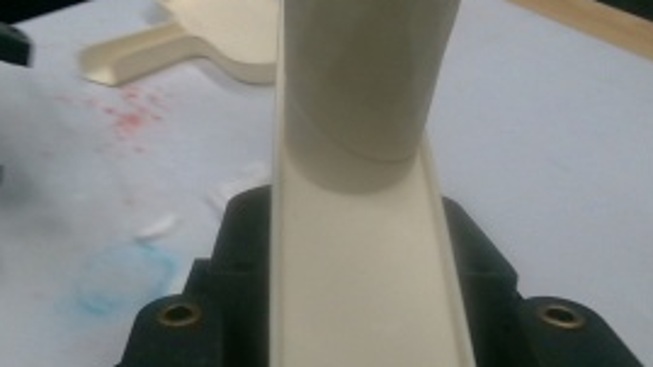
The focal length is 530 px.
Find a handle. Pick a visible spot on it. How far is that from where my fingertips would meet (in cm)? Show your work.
Where the fingertips would meet: pixel (337, 246), depth: about 11.2 cm
Handle: pixel (115, 61), depth: about 36.8 cm
Ahead = object depth - fingertip depth = 36.8 - 11.2 = 25.6 cm
Right of the fingertips: about -13.5 cm
Down from the fingertips: about -11.4 cm
Straight-line distance = sqrt(ahead^2 + right^2 + down^2) = sqrt(25.6^2 + (-13.5)^2 + (-11.4)^2) = 31.1 cm
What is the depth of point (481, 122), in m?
0.341
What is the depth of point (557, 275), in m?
0.260
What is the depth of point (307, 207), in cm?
8.8
